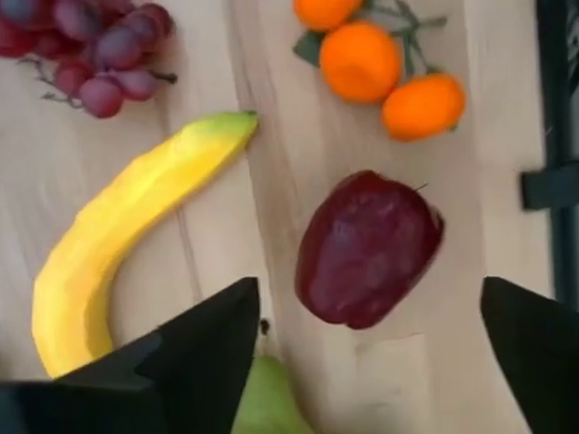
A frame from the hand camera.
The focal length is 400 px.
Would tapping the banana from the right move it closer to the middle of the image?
No
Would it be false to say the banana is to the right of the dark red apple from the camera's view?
Yes
